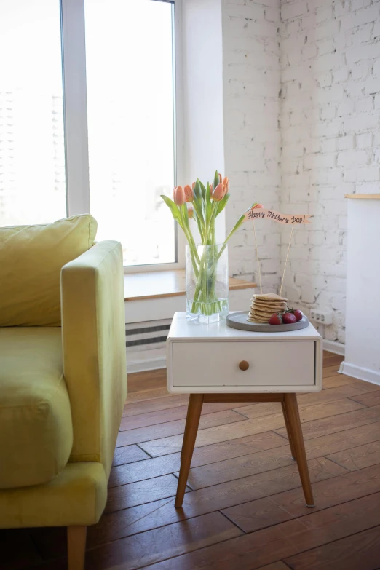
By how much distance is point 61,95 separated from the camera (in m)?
3.38

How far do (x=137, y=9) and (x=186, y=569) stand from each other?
313cm

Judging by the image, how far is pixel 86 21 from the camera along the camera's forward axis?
341 cm

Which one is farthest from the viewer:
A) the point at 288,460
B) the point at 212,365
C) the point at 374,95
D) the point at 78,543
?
the point at 374,95

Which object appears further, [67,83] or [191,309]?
[67,83]

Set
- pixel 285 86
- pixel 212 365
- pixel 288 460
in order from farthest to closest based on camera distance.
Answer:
pixel 285 86, pixel 288 460, pixel 212 365

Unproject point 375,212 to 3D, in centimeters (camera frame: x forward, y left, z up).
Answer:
(259, -79, 31)

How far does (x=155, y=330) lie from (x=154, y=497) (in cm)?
136

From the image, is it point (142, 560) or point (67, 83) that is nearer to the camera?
point (142, 560)

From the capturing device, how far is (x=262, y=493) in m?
1.74

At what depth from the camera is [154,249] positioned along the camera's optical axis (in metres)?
3.75

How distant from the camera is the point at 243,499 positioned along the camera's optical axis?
67.4 inches

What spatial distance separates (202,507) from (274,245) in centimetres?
219

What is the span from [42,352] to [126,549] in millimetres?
532

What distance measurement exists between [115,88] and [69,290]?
244 cm

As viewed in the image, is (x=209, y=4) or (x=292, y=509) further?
(x=209, y=4)

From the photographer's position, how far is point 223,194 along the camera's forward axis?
66.9 inches

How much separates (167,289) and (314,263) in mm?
865

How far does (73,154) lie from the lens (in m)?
3.44

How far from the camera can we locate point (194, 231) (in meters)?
3.70

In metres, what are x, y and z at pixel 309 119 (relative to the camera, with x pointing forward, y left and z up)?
(3.33, -0.66, 0.91)

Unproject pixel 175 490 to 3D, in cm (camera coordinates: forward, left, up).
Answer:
(177, 4, -60)

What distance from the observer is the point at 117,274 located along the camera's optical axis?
1.91m
